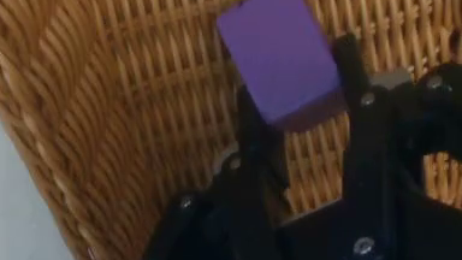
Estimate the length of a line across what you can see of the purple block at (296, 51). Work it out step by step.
Physical size ~ 2.9 cm
Edges: (243, 78), (325, 37)
Size in pixels = sqrt((325 - 243)**2 + (78 - 37)**2) = 92 px
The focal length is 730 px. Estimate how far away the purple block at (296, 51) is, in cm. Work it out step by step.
Distance = focal length * physical size / size in pixels = 730 * 2.9 / 92 = 23.0 cm
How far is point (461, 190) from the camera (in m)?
0.32
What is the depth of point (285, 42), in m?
0.24
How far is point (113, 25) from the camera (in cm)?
27.0
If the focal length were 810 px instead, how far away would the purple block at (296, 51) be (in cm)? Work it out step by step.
Distance = focal length * physical size / size in pixels = 810 * 2.9 / 92 = 25.5 cm
